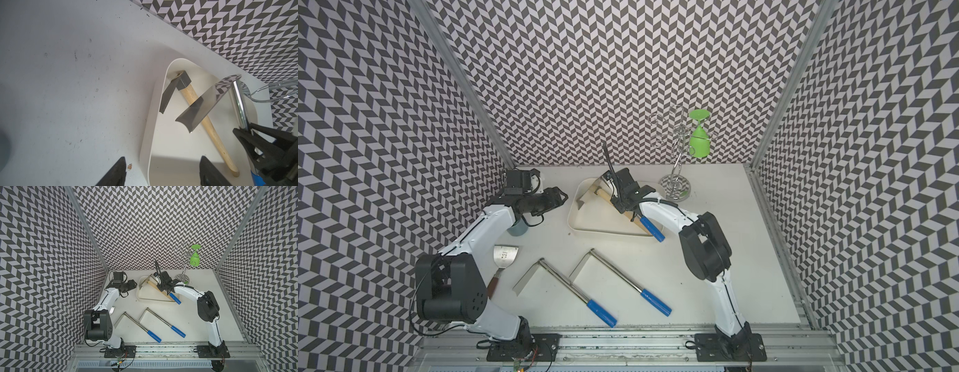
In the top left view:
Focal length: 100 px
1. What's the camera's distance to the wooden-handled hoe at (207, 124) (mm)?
309
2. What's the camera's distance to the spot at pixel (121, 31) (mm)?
270
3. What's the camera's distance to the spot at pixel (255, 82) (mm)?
609
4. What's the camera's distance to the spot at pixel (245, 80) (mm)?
548
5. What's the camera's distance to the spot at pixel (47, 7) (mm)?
207
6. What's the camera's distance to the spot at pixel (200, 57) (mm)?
411
